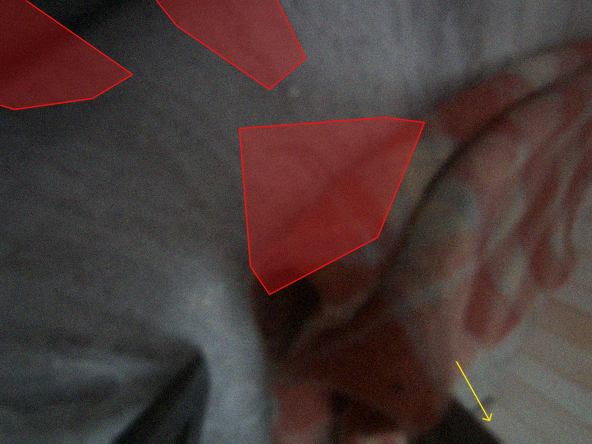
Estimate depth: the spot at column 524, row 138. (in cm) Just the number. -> 11
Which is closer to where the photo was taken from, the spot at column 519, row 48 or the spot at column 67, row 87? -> spot at column 67, row 87
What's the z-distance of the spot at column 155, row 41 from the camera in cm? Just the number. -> 6
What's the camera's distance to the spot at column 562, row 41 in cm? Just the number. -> 17
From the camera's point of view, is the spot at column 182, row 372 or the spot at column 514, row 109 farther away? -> spot at column 514, row 109
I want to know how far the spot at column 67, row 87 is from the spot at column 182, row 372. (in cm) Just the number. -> 8
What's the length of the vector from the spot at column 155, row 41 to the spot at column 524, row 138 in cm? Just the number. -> 15
